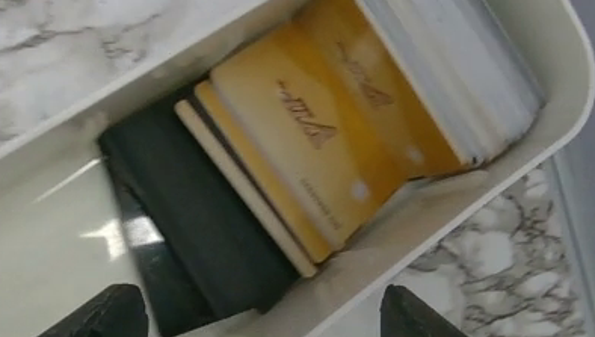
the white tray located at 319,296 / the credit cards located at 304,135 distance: 70 millimeters
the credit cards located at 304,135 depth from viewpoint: 272 millimeters
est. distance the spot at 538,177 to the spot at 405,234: 122 millimeters
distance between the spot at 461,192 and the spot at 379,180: 37 millimeters
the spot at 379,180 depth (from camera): 282 millimeters
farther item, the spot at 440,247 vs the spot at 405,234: The spot at 440,247
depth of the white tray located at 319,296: 237 millimeters
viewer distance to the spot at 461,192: 260 millimeters
